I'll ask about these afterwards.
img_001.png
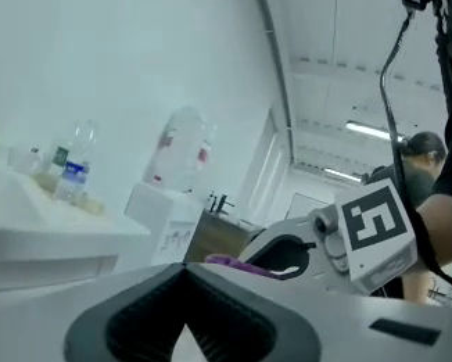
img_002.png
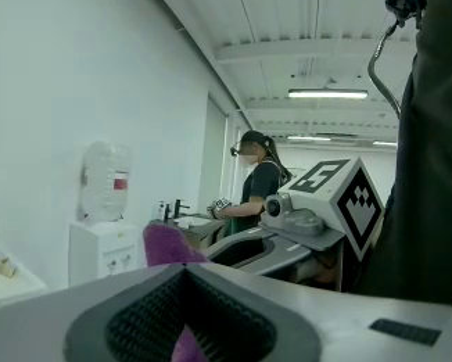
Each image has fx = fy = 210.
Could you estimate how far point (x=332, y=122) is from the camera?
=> about 4489 mm
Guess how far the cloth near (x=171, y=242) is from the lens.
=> about 146 mm
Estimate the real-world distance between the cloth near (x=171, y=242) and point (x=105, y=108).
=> about 1361 mm
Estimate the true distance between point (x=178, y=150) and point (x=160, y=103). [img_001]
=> about 271 mm
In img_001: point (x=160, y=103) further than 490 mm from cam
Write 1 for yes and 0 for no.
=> 1
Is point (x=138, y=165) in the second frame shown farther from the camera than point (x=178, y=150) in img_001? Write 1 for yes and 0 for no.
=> 1
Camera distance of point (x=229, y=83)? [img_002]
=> about 3269 mm
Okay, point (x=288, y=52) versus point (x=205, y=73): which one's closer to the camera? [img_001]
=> point (x=205, y=73)
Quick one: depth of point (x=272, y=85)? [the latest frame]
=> about 3528 mm
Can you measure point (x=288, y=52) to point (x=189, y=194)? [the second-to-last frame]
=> about 2488 mm
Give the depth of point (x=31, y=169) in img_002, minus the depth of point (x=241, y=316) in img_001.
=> 671 mm
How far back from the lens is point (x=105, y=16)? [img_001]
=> about 571 mm
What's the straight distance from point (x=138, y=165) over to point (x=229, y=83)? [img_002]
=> about 2406 mm
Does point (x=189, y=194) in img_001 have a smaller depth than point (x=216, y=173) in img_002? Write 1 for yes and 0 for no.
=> 1
